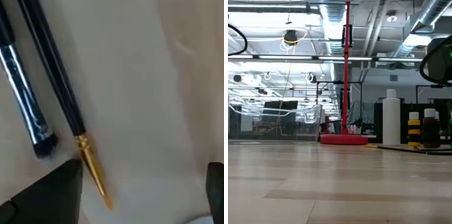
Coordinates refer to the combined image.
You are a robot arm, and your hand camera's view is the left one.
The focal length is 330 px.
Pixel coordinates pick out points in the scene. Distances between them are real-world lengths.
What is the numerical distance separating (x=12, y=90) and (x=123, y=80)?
32mm

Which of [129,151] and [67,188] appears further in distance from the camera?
[129,151]

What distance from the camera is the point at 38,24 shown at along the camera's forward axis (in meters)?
0.083

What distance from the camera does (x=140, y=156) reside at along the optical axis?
0.108 metres

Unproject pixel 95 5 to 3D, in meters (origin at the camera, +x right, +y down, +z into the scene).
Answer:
(-0.004, -0.027, 0.083)

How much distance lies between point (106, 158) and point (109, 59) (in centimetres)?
3.4

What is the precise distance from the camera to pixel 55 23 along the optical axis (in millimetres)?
85

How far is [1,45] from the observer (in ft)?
0.279

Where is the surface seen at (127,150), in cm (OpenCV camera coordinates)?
(0.5, 1.3, 10.7)

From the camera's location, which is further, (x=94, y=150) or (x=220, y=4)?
(x=94, y=150)

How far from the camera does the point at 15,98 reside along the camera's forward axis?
3.76 inches

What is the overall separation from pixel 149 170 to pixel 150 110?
0.077ft

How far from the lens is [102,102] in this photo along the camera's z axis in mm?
97

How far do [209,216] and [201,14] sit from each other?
7.6cm

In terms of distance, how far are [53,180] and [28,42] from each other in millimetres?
37

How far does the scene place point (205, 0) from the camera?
83mm

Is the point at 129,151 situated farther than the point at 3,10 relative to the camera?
Yes

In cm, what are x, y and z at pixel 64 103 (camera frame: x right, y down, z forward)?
(-1.4, -0.2, 9.5)

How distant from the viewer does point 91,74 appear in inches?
3.64

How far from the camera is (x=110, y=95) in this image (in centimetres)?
9.6
